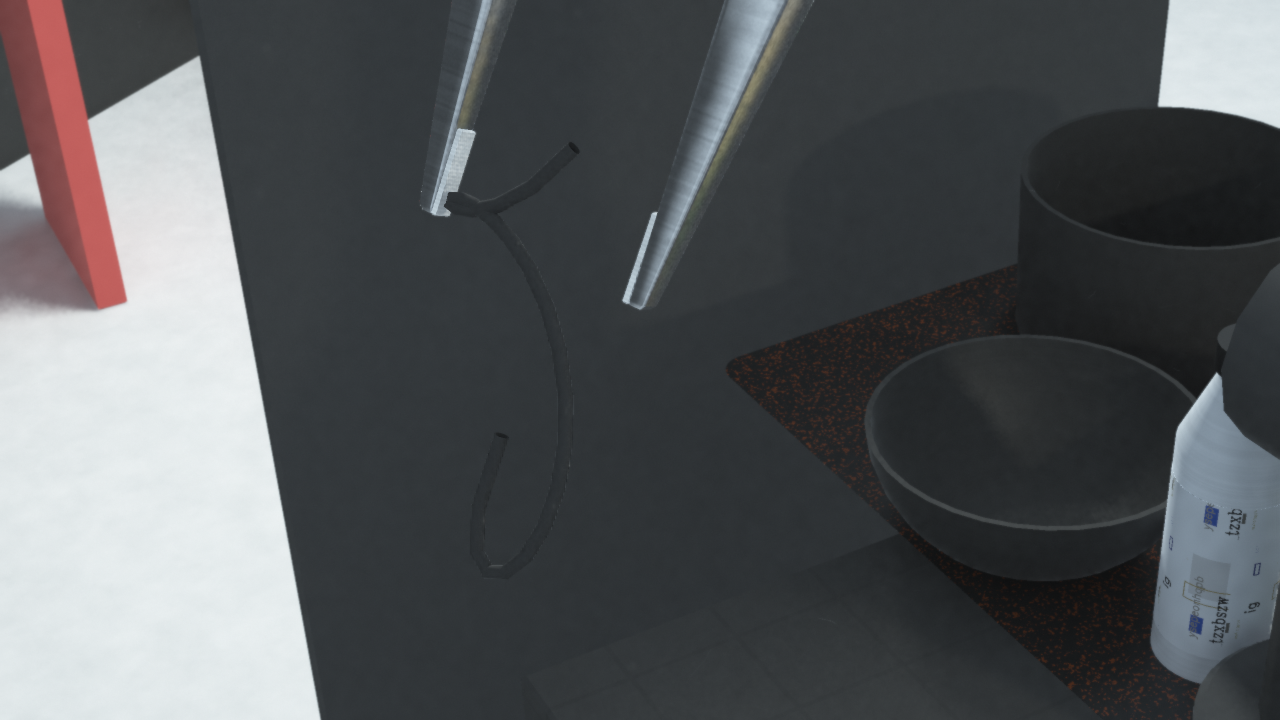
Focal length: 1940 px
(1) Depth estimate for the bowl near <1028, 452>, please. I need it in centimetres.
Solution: 98.9 cm.
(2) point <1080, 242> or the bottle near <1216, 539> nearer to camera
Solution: The bottle near <1216, 539>.
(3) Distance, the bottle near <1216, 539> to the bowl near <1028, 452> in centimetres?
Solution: 18.3 cm.
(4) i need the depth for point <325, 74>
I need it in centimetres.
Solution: 108.2 cm.
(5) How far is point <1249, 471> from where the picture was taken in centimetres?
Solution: 79.3 cm.
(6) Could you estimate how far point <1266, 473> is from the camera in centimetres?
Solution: 79.3 cm.
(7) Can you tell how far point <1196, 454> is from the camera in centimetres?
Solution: 80.4 cm.
